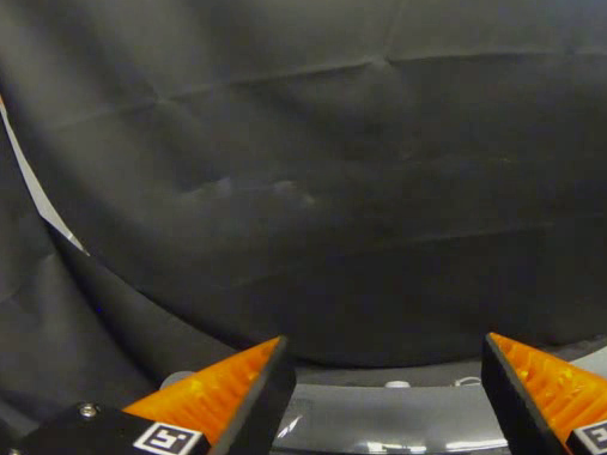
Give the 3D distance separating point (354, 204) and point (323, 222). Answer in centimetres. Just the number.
6.5
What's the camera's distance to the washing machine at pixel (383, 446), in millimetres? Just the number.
270
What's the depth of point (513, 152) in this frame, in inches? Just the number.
22.6
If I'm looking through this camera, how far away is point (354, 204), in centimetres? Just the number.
65.7
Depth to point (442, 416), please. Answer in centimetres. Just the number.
27.6
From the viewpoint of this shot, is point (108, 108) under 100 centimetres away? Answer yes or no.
yes
